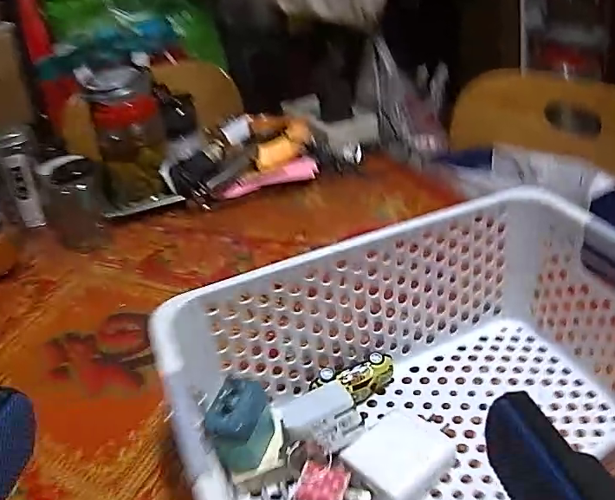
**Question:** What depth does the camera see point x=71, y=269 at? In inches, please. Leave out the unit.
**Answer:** 24.1

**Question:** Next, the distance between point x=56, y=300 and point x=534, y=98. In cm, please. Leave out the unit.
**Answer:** 76.9

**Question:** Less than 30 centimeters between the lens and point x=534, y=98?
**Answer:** Nope

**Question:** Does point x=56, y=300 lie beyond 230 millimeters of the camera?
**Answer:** Yep

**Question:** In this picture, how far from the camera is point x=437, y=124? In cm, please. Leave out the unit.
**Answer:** 103.2

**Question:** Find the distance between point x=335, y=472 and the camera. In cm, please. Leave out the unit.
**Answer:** 30.5

